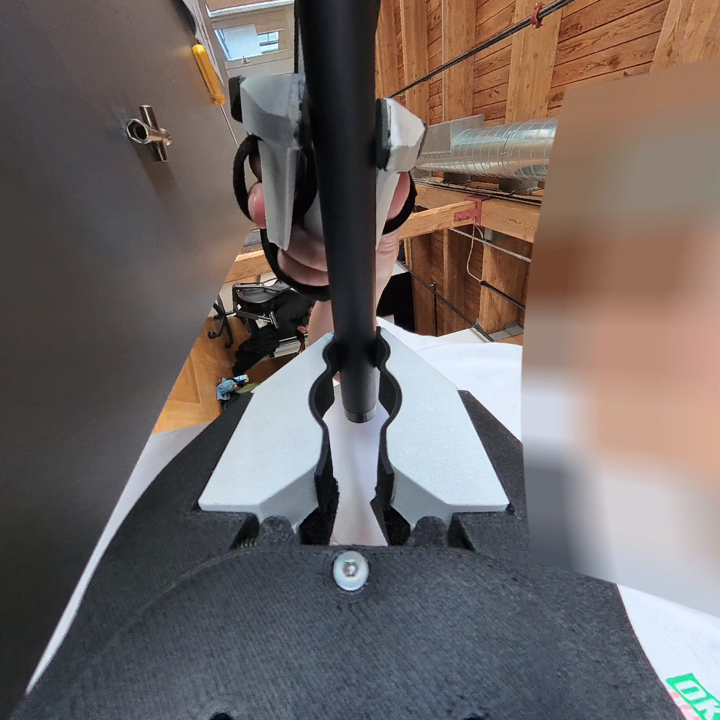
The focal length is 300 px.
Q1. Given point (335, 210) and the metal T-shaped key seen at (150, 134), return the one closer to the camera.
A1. point (335, 210)

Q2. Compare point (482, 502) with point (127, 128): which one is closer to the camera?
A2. point (482, 502)

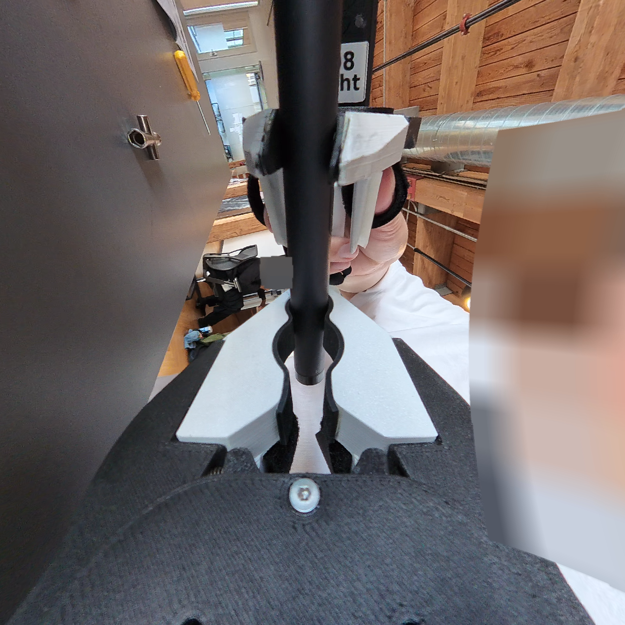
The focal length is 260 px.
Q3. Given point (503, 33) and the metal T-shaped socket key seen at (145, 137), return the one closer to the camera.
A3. the metal T-shaped socket key seen at (145, 137)

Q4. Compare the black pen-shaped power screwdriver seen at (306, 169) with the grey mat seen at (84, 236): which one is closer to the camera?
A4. the black pen-shaped power screwdriver

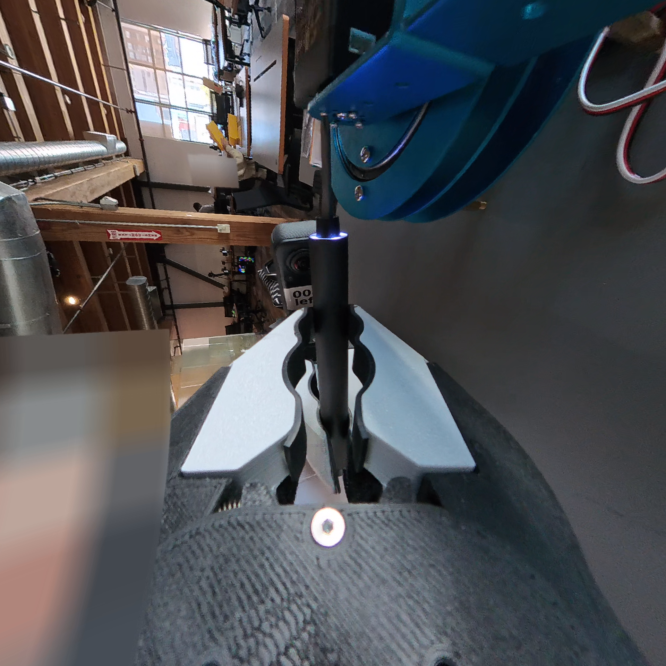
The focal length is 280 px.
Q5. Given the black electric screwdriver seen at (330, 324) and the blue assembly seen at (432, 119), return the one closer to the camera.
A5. the blue assembly

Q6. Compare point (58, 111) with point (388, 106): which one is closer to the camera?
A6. point (388, 106)

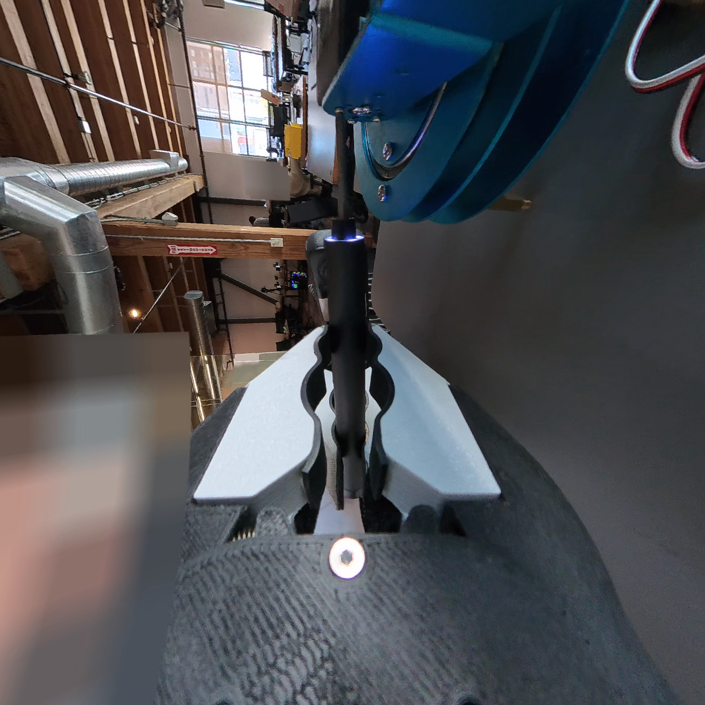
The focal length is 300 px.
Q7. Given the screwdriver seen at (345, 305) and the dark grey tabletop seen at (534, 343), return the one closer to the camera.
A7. the screwdriver

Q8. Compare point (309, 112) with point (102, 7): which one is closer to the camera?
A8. point (309, 112)

